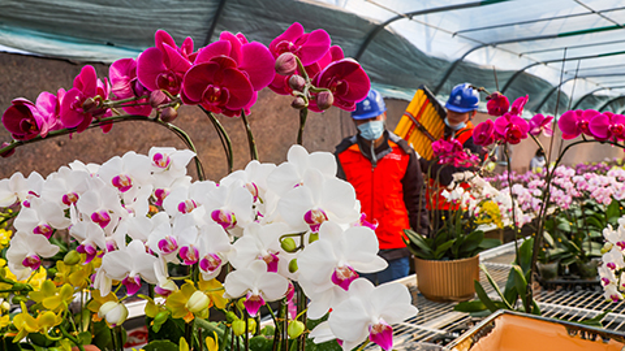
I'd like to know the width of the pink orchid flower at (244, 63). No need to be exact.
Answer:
11 cm
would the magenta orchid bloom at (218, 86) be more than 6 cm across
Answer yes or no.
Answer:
Yes
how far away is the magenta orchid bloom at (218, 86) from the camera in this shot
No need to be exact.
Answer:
80 cm
